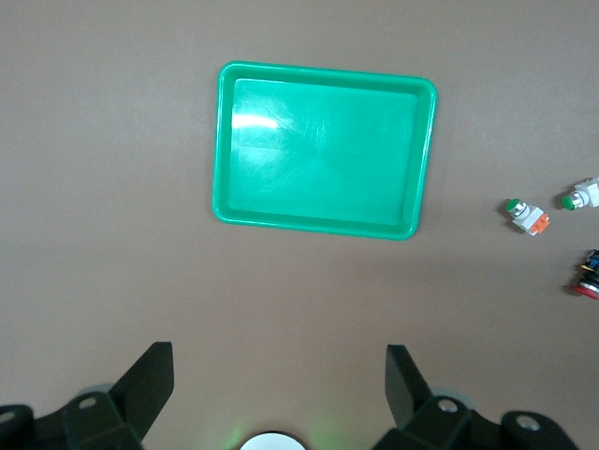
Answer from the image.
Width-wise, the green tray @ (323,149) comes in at 13.2 inches.
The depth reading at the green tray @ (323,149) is 23.4 inches.
